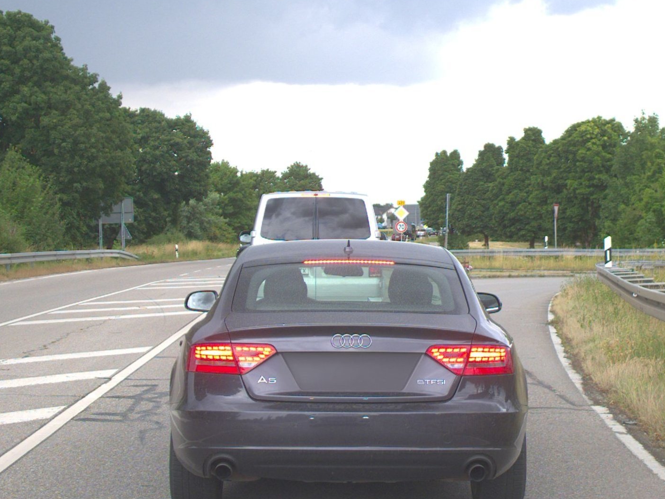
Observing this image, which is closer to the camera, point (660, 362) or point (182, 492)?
point (182, 492)

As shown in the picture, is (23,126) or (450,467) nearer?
(450,467)

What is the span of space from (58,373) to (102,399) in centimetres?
236

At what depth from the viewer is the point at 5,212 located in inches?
2176

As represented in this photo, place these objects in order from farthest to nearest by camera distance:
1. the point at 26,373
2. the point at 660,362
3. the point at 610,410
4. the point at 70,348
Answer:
the point at 70,348 > the point at 26,373 > the point at 660,362 > the point at 610,410

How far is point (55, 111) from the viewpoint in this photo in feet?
249

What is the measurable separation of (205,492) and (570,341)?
13.3 m

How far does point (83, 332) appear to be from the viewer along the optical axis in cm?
2221

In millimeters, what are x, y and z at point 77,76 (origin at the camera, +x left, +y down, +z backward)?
(12235, -8263, -77979)

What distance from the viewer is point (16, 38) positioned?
77.5 m

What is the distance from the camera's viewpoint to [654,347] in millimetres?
16732

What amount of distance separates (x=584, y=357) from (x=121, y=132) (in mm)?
61139

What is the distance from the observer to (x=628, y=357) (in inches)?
606

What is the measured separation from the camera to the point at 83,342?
66.8 ft

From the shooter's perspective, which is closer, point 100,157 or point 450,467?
point 450,467

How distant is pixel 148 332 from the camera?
73.6 ft

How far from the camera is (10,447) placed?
429 inches

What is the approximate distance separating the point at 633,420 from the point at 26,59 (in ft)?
222

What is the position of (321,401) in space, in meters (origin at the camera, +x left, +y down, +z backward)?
(0.05, 0.69, -7.47)

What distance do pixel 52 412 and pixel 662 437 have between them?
480cm

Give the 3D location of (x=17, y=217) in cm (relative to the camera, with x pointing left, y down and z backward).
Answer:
(1075, -108, -5551)

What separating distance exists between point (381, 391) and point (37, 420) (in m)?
5.41

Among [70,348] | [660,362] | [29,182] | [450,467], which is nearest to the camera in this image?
[450,467]
